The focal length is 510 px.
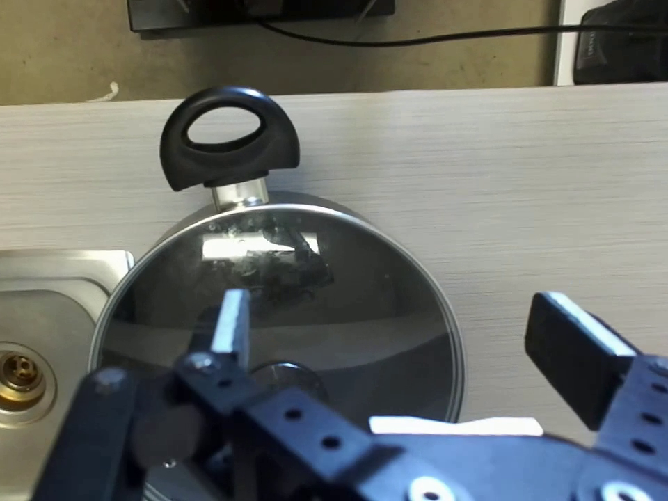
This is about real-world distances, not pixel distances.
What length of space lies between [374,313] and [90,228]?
0.239 metres

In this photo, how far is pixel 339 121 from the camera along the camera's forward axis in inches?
15.76

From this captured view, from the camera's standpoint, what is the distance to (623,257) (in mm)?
460

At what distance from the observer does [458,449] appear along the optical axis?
0.094m

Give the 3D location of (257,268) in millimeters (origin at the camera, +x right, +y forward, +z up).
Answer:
(-48, 314, -11)

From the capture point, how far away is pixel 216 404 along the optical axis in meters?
0.100

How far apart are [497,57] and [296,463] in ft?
4.712

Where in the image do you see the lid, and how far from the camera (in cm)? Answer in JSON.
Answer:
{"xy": [373, 278], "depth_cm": 32.7}

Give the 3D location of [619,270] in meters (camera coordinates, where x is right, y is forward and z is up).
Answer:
(0.245, 0.463, -0.017)

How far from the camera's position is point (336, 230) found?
0.314m

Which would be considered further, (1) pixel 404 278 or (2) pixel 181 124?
(1) pixel 404 278

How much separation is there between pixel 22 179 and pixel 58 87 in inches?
38.57

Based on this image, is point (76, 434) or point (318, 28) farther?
point (318, 28)

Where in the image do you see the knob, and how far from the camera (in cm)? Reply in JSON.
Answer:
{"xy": [289, 376], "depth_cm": 29.9}

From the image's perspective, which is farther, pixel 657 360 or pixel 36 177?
pixel 36 177

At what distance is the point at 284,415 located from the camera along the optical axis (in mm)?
90

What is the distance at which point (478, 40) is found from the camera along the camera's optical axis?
4.349 feet

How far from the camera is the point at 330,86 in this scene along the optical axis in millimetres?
1284

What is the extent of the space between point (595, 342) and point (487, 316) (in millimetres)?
337
